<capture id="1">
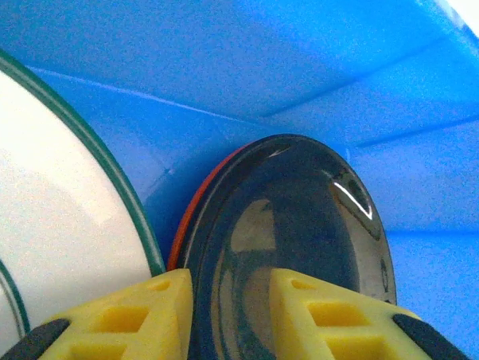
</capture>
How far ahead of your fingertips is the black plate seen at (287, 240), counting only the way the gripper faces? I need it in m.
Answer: Around 0.046 m.
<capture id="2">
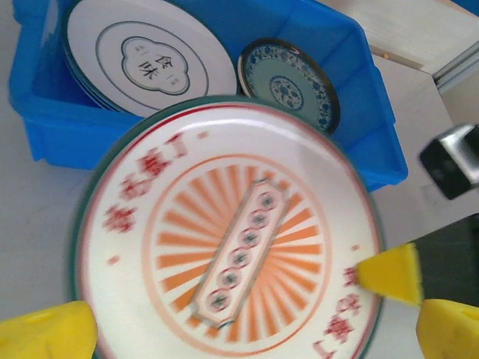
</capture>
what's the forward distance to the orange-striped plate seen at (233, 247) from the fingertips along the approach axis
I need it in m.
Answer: Around 0.079 m.
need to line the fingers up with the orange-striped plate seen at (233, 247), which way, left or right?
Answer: Left.
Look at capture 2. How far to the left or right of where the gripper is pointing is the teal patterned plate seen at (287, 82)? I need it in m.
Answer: 0.044 m to the right.
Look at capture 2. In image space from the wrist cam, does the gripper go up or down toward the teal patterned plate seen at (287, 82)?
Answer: Up.
